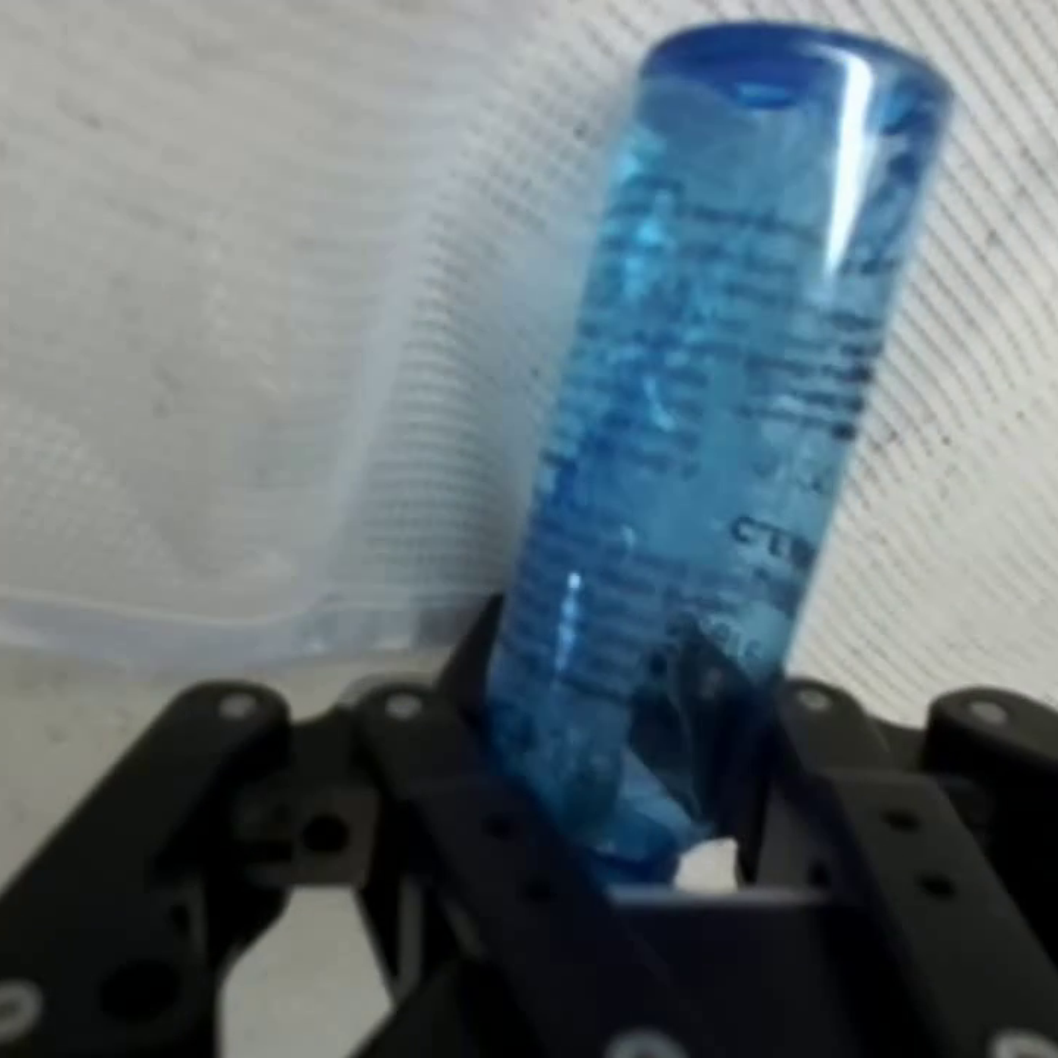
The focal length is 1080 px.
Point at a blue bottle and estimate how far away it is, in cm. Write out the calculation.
Pixel: (716, 396)
Edges: (554, 407), (837, 490)
Apparent span = √((837 − 554)² + (490 − 407)²) = 295 px
Actual span ≈ 3.3 cm
Depth = focal length × actual span / apparent span = 1080 × 3.3 / 295 = 12.1 cm
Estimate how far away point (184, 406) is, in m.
0.140
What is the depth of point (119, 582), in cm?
15.3
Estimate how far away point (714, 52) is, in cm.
10.7
